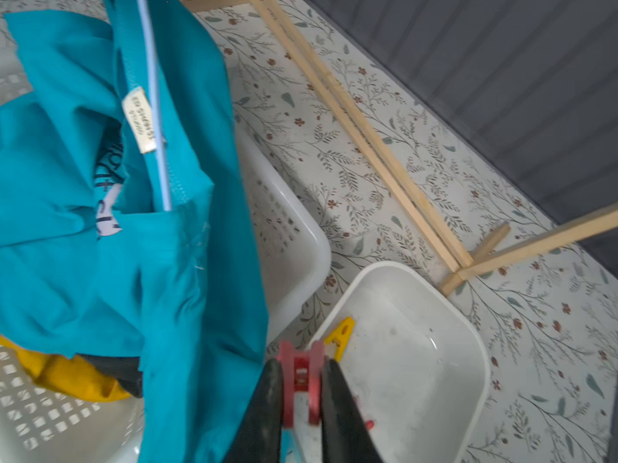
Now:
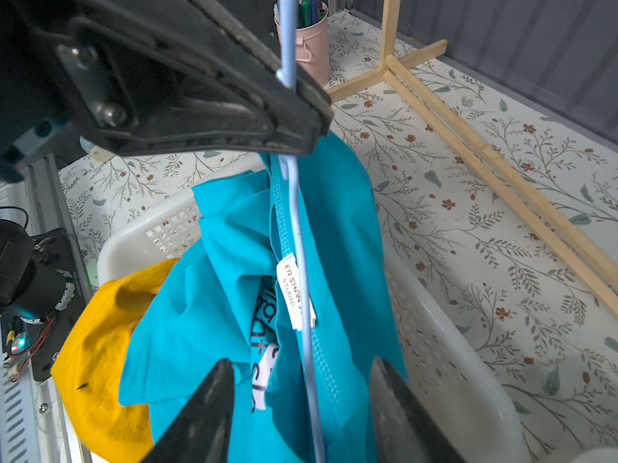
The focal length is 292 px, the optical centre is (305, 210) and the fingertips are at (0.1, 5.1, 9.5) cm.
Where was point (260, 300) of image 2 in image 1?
[104, 150]
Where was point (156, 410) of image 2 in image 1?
out of view
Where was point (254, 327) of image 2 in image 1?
[98, 170]
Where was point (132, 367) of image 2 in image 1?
out of view
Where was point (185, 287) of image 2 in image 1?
[1, 128]
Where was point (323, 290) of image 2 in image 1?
[170, 120]
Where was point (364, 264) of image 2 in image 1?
[215, 123]
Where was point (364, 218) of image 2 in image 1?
[215, 87]
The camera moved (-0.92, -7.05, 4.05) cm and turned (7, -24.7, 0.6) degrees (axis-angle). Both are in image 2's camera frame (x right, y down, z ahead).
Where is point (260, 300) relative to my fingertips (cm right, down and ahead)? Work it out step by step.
Match in image 1: (104, 150)
Lens distortion: small, but non-square pixels can throw off triangulation
Depth: about 18.6 cm
Right of the camera: about -2.9 cm
Down from the camera: about 5.4 cm
Offset = (right, down, depth) - fingertips = (-2.9, 5.4, 18.6) - (0.1, 5.1, 9.5) = (-3.0, 0.3, 9.1) cm
Would closing now pinch that exact spot? no
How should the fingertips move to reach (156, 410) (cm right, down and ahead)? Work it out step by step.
Match in image 1: out of view, so can't triangulate
Depth: about 19.4 cm
Right of the camera: about -9.9 cm
Down from the camera: about 12.5 cm
Offset = (right, down, depth) - fingertips = (-9.9, 12.5, 19.4) - (0.1, 5.1, 9.5) = (-10.0, 7.4, 9.9) cm
Would closing now pinch that exact spot? no
